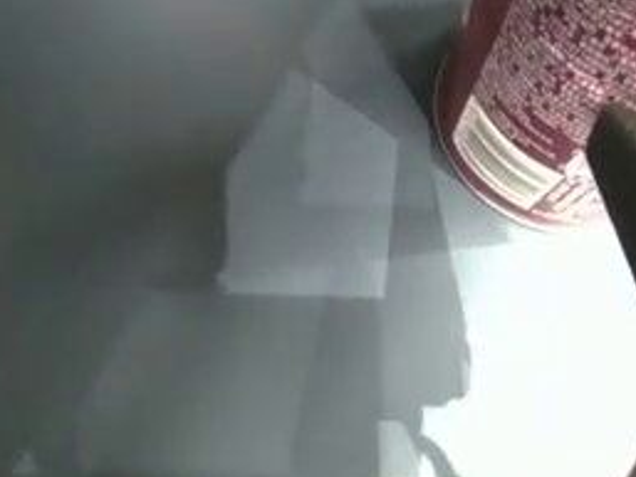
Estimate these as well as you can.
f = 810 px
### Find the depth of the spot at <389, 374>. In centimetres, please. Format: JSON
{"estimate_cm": 20.5}

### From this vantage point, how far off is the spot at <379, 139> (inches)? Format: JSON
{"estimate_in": 8.4}

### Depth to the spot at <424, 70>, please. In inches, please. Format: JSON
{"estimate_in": 8.5}

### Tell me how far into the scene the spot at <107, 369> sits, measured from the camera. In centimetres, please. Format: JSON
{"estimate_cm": 20.6}

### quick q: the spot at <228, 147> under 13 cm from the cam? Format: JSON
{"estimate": false}

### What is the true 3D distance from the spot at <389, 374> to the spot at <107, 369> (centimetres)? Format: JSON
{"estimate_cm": 7.1}

